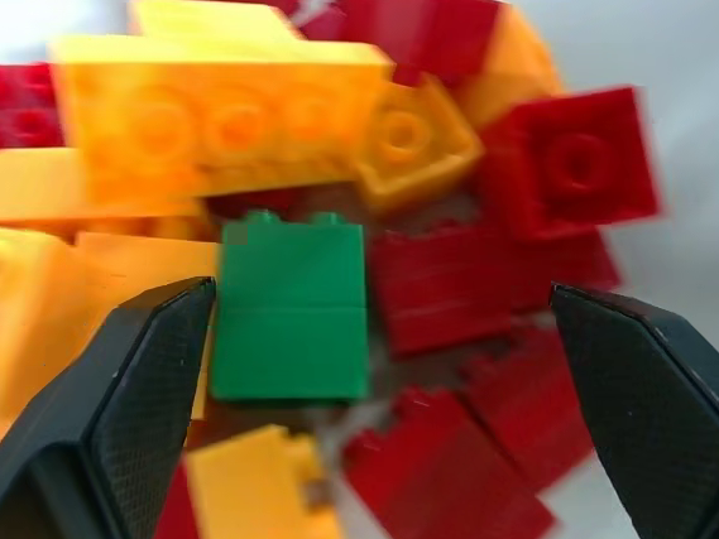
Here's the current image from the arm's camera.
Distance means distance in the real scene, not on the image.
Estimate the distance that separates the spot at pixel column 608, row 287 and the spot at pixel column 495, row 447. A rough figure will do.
48 mm

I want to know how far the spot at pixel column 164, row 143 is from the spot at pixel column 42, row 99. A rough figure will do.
53 mm

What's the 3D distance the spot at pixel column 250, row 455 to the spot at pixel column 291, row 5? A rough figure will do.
123 mm

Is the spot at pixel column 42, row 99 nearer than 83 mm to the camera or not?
no

